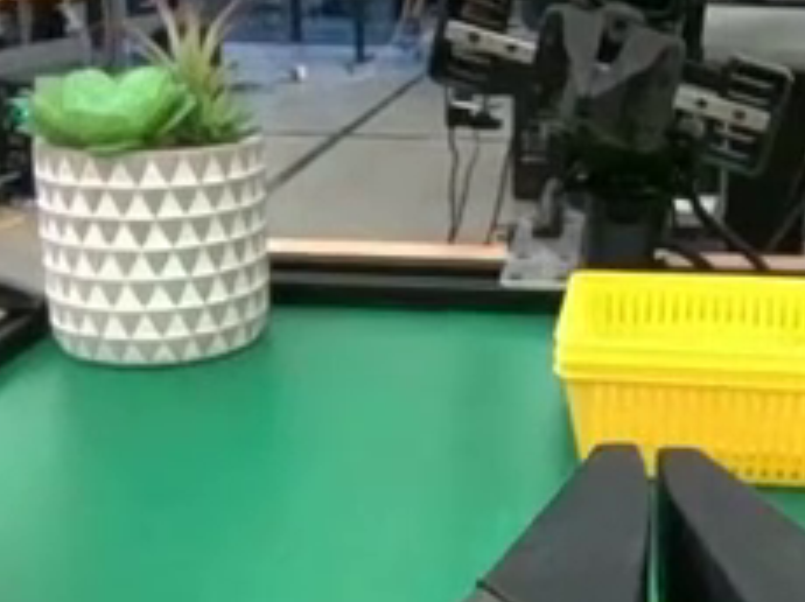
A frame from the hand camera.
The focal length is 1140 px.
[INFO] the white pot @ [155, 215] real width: 12.6 cm
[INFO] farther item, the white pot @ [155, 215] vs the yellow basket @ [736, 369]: the white pot
